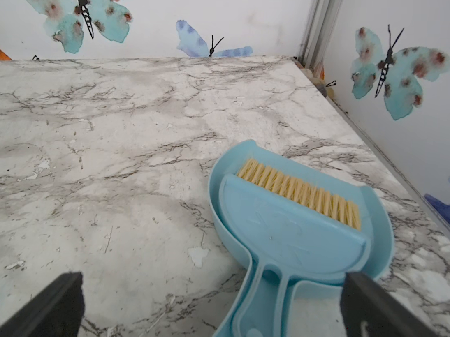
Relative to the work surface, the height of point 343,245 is 2 cm.
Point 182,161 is 0 cm above the work surface.
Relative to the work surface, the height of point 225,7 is 6 cm.
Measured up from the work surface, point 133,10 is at 5 cm.
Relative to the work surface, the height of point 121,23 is 4 cm.
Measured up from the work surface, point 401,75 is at 5 cm.
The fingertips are 9 cm off the work surface.
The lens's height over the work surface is 19 cm.
